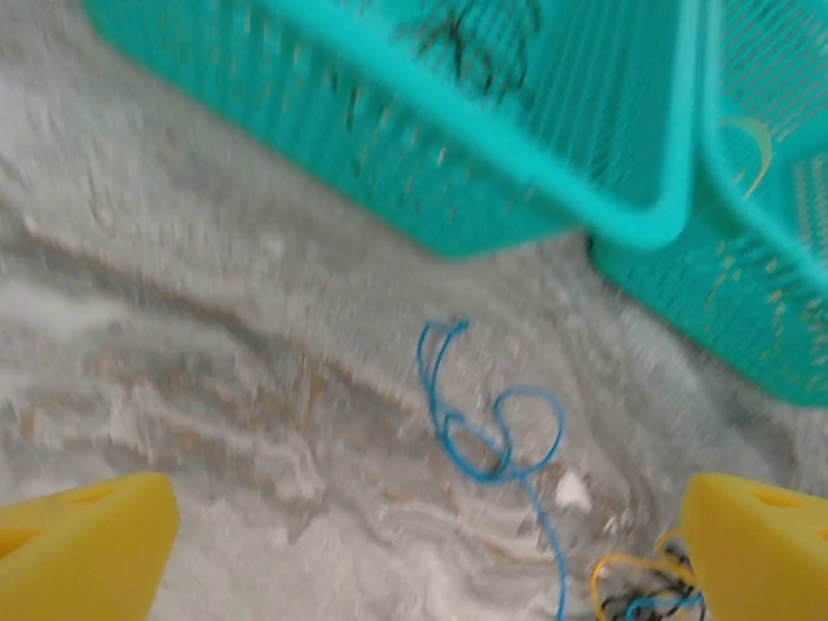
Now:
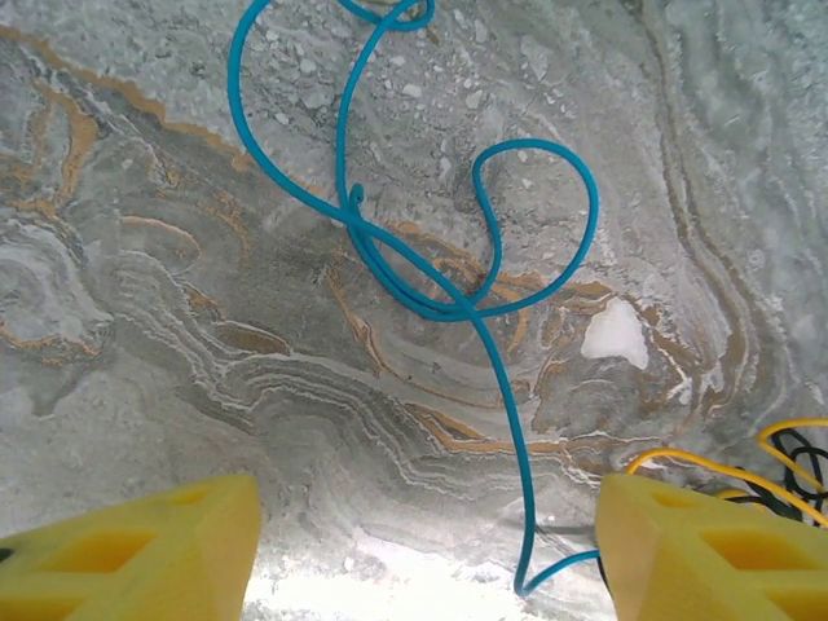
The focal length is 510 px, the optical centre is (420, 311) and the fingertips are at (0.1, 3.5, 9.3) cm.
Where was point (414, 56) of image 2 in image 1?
[460, 345]
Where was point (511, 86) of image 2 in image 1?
[504, 358]
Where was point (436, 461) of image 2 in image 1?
[491, 571]
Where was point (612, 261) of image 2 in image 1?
[564, 449]
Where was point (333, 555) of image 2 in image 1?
out of view
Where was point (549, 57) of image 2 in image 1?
[519, 344]
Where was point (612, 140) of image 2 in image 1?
[553, 384]
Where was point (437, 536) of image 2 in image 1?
out of view
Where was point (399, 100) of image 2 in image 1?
[455, 367]
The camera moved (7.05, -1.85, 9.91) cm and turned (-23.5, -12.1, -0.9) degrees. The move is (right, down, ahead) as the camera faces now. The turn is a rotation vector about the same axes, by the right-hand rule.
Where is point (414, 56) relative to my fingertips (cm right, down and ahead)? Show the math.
Same point in image 1: (460, 345)
Lens distortion: small
With the camera's turn undone = (460, 345) rotated by (23.5, 12.1, 0.9) degrees = (581, 126)
Shift in x = 581 − 414 = 167 px
Pixels from centre = 581 − 420 = 161 px
Depth = (focal length × move right − pixels from centre × move ahead) ÷ shift = (510 × 7.05 − 161 × 9.91) ÷ 167 = (3595.5 − 1595.51) ÷ 167 = 1999.99 ÷ 167 = 12.0 cm
Right of the camera = (x − centre x) × depth ÷ focal length = (414 − 420) × 12.0 ÷ 510 = -0.1 cm
Down from the camera = (y − centre y) × depth ÷ focal length = (56 − 311) × 12.0 ÷ 510 = -6.0 cm
From the fingertips = (right, down, depth) − fingertips = (-0.1, -6.0, 12.0) − (0.1, 3.5, 9.3) = (-0.2, -9.5, 2.7) cm
Between the fingers? no
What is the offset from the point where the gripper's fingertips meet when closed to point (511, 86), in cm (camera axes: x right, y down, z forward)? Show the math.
Same point in image 1: (504, 358)
Lens distortion: small
With the camera's turn undone = (504, 358) rotated by (23.5, 12.1, 0.9) degrees = (630, 141)
Shift in x = 630 − 511 = 119 px
Pixels from centre = 630 − 420 = 210 px
Depth = (focal length × move right − pixels from centre × move ahead) ÷ shift = (510 × 7.05 − 210 × 9.91) ÷ 119 = (3595.5 − 2081.1) ÷ 119 = 1514.4 ÷ 119 = 12.7 cm
Right of the camera = (x − centre x) × depth ÷ focal length = (511 − 420) × 12.7 ÷ 510 = 2.3 cm
Down from the camera = (y − centre y) × depth ÷ focal length = (86 − 311) × 12.7 ÷ 510 = -5.6 cm
From the fingertips = (right, down, depth) − fingertips = (2.3, -5.6, 12.7) − (0.1, 3.5, 9.3) = (2.2, -9.1, 3.4) cm
Between the fingers? no
